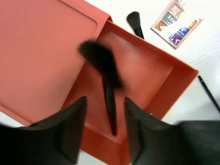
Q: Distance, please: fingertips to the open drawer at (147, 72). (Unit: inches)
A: approximately 4.2 in
